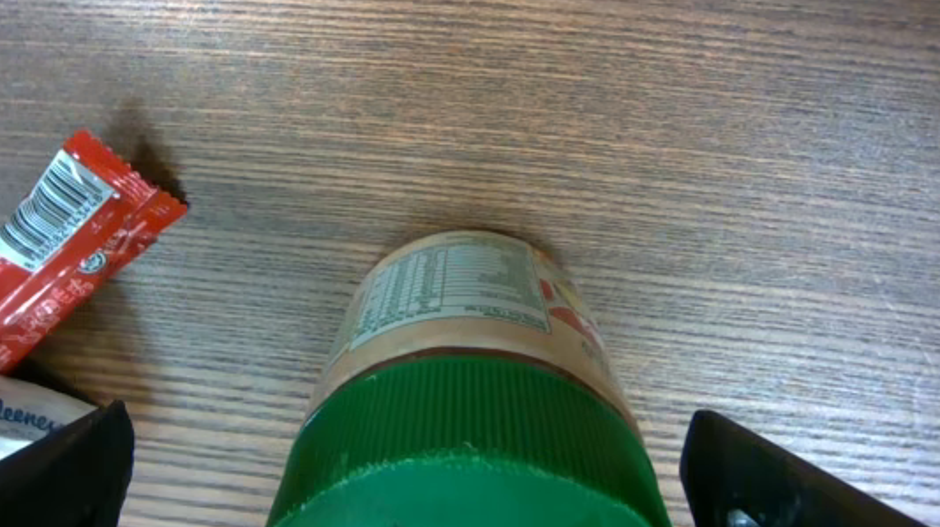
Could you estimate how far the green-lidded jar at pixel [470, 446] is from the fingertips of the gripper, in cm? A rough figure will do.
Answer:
Roughly 2 cm.
